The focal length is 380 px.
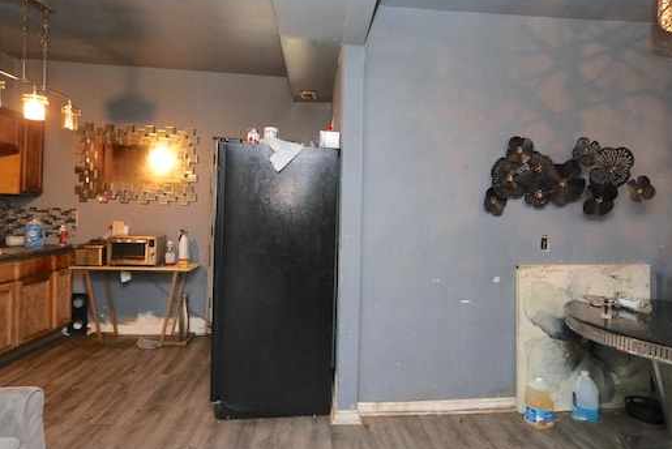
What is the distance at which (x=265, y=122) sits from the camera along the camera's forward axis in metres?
4.19

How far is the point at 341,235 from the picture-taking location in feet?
8.17

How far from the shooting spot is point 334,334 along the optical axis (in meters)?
2.55

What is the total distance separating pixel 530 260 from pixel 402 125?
130 cm

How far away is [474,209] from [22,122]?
4.26 metres

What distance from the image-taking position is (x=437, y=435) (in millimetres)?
2277

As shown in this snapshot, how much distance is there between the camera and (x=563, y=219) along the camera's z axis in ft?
8.55

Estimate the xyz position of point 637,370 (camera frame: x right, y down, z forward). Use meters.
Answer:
(2.14, 1.03, 2.58)

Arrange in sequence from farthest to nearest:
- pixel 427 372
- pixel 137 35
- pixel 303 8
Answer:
pixel 137 35, pixel 427 372, pixel 303 8

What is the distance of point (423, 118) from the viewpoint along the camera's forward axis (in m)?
2.55

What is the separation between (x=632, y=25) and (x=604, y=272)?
180cm

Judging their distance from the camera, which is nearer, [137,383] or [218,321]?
[218,321]

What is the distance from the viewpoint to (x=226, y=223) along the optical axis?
243 cm

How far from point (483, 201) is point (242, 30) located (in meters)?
2.39

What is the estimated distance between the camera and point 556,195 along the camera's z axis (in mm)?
2543

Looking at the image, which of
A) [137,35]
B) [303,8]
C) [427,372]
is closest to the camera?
[303,8]

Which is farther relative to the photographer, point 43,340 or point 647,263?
point 43,340

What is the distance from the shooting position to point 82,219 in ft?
13.5

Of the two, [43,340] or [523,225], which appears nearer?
[523,225]

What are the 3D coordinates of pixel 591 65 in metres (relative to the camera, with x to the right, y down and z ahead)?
(1.85, -1.14, 2.62)

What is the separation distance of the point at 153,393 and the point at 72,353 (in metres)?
1.33

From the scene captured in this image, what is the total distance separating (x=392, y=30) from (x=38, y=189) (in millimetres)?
3825

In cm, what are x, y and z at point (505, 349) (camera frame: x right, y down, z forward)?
(119, 87, 258)
